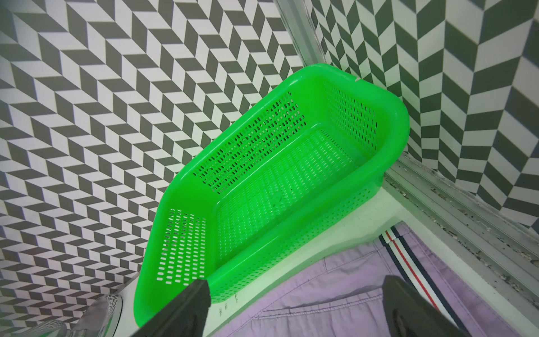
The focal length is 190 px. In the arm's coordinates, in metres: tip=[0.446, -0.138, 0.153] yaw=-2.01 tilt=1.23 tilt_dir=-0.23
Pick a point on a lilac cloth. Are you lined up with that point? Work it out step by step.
Lilac cloth: at (326, 302)
Going straight down, the gripper lands at: (352, 316)
Offset right in the image ≈ -0.025 m
Offset up in the image ≈ 0.013 m
Image right, in the arm's axes = (cos(yaw), sin(yaw)) = (cos(-2.01), sin(-2.01)) = (-0.425, -0.905)
Image up, in the arm's axes = (-sin(yaw), cos(yaw)) = (0.905, -0.425)
Move = offset right * image right + offset up * image up = -0.025 * (-0.425, -0.905) + 0.013 * (0.905, -0.425) = (0.022, 0.017) m
New position = tip + move = (0.446, -0.138) + (0.022, 0.017) = (0.468, -0.121) m
Distance to move = sqrt(0.022^2 + 0.017^2) = 0.028 m
Lined up (within 0.02 m)? 0.028 >= 0.02, so no
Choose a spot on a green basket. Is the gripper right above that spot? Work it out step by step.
Green basket: at (296, 164)
Going straight down, the gripper lands at: (352, 316)
Offset right in the image ≈ -0.047 m
Offset up in the image ≈ 0.217 m
Image right, in the arm's axes = (cos(yaw), sin(yaw)) = (cos(-2.01), sin(-2.01)) = (-0.425, -0.905)
Image up, in the arm's axes = (-sin(yaw), cos(yaw)) = (0.905, -0.425)
Move = offset right * image right + offset up * image up = -0.047 * (-0.425, -0.905) + 0.217 * (0.905, -0.425) = (0.216, -0.050) m
New position = tip + move = (0.446, -0.138) + (0.216, -0.050) = (0.662, -0.188) m
Distance to move = sqrt(0.216^2 + (-0.050)^2) = 0.222 m
Lined up (within 0.02 m)? 0.222 >= 0.02, so no
